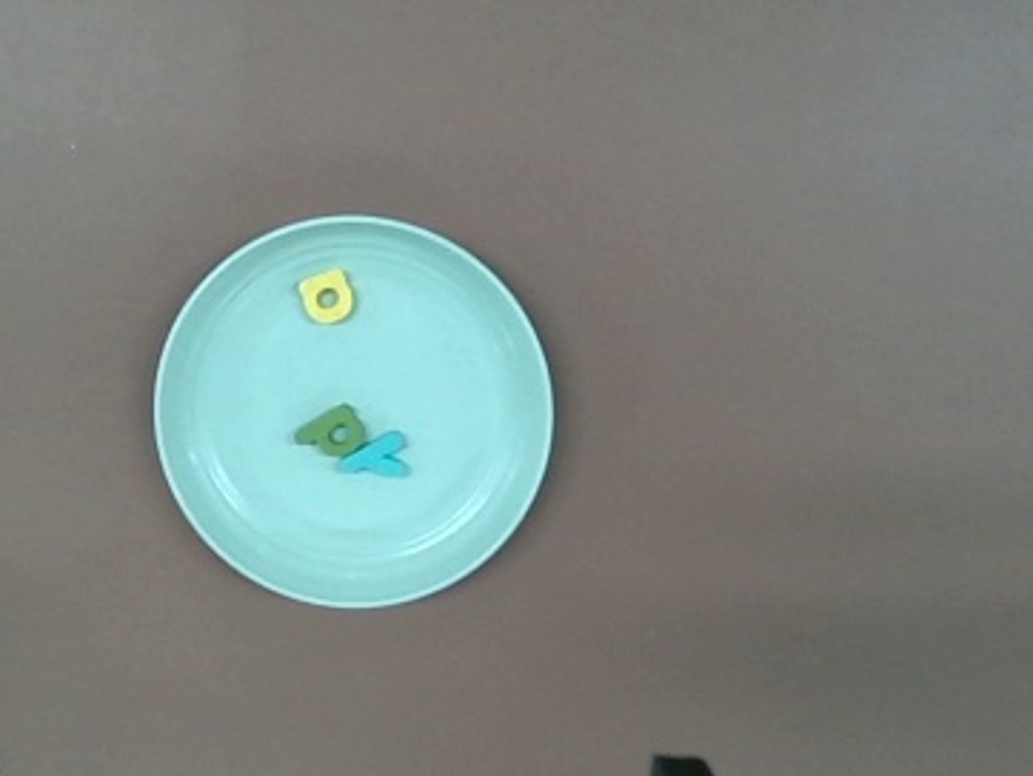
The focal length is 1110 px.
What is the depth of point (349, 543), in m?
0.580
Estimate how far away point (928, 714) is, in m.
0.590
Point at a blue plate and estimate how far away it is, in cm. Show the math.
Pixel: (435, 358)
Opposite edges: (155, 412), (552, 412)
Size in pixels = 552 − 155 = 397 px
Actual size ≈ 19.8 cm
Depth = focal length × actual size ÷ size in pixels = 1110 × 19.8 ÷ 397 = 55.4 cm
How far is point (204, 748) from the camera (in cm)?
60.6
